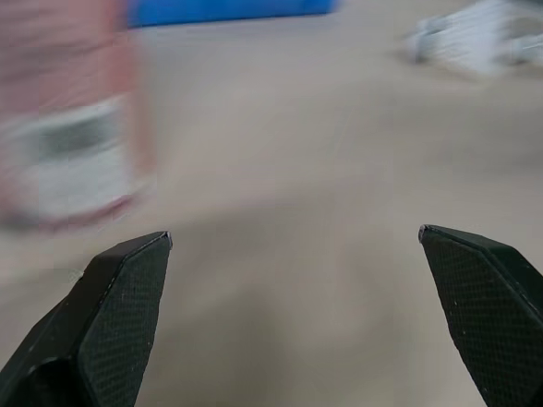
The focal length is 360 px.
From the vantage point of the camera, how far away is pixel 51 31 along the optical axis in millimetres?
104

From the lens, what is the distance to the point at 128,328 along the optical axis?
72 millimetres

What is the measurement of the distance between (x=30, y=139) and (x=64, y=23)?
4.0 cm

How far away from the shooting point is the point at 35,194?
0.135 meters

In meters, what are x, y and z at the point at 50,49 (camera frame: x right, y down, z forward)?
(-0.065, -0.045, 0.106)

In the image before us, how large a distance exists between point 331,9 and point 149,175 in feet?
1.164

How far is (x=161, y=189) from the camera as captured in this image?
0.169 m

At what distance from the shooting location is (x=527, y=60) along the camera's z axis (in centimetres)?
36.0

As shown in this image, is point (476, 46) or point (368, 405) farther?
point (476, 46)

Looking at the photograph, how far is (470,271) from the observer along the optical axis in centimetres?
7.8

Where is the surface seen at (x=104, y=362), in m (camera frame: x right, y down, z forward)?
(-0.029, 0.028, 0.063)

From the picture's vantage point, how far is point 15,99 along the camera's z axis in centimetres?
11.0

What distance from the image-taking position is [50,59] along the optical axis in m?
0.108

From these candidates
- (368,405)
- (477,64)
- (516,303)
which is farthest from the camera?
(477,64)

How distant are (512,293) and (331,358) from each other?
0.064m

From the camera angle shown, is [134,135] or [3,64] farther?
[134,135]

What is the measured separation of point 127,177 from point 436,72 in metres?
0.290

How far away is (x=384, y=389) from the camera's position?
10.2 centimetres

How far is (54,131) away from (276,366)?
106 mm

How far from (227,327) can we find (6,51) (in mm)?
102

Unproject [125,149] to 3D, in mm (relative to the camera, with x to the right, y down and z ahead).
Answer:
(-60, -22, 149)

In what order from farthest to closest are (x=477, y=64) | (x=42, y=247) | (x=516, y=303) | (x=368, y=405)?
(x=477, y=64) → (x=42, y=247) → (x=368, y=405) → (x=516, y=303)
